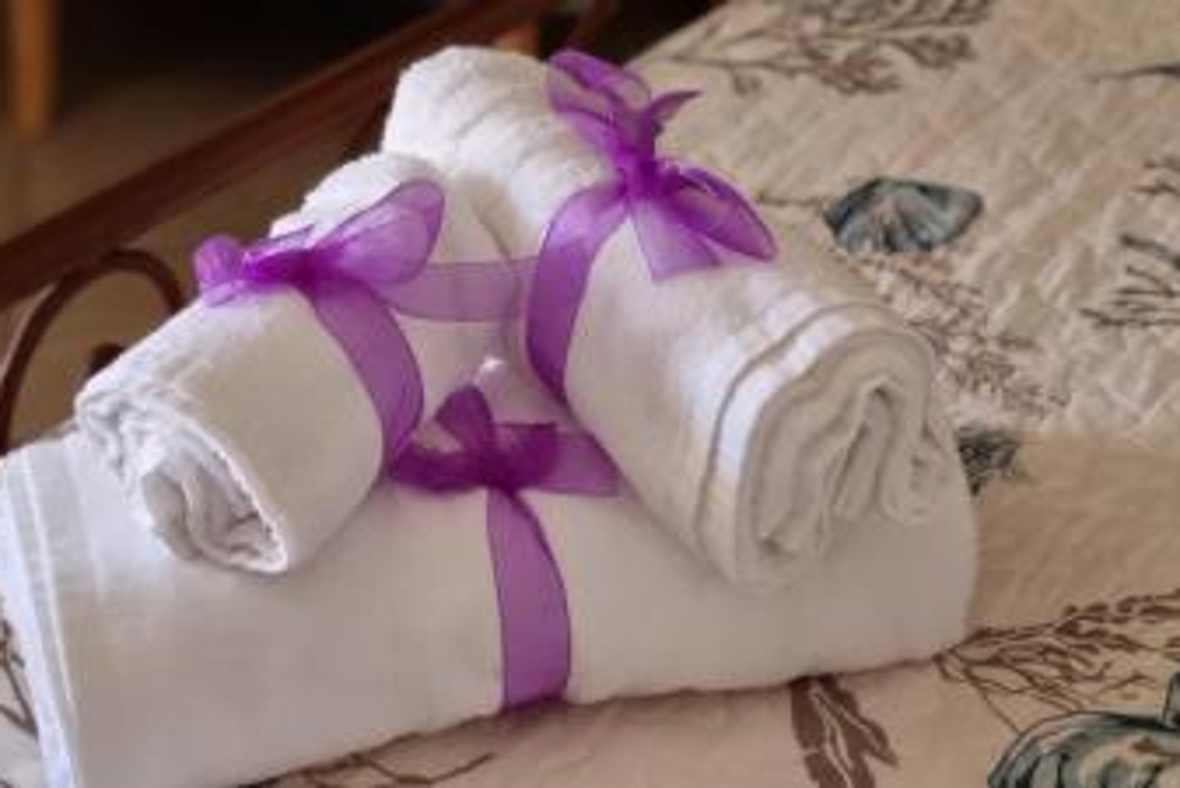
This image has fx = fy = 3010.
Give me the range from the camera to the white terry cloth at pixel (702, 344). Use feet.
About 4.1 feet

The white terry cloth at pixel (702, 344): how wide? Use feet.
About 0.4 feet

